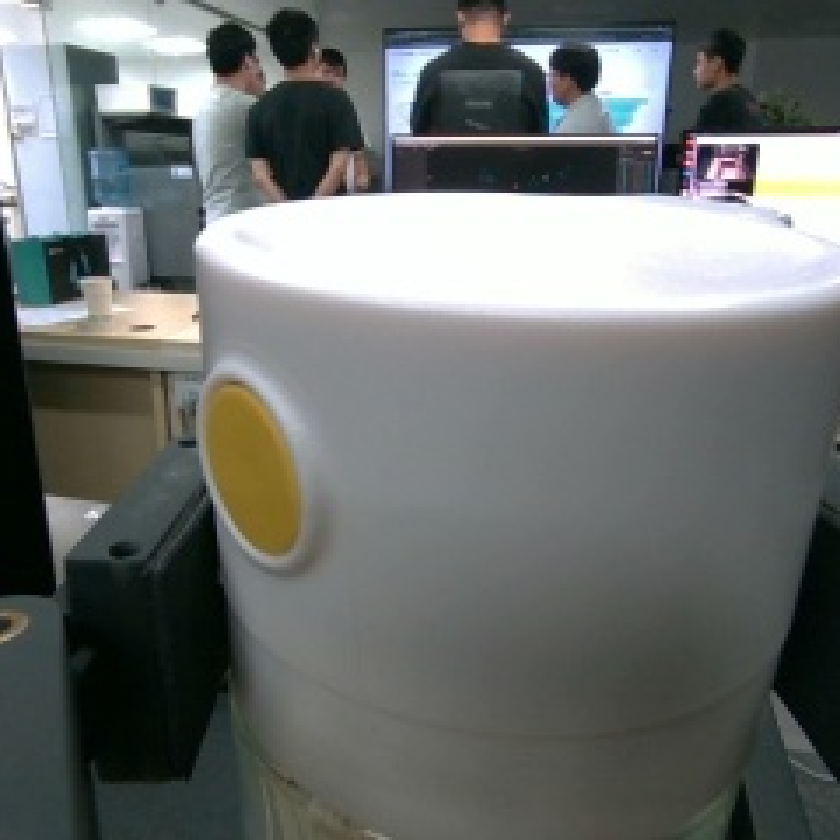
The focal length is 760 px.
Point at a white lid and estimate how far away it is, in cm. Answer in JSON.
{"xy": [530, 456], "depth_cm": 5.3}
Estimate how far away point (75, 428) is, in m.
1.752
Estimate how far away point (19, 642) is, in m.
0.063
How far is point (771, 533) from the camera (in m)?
0.062
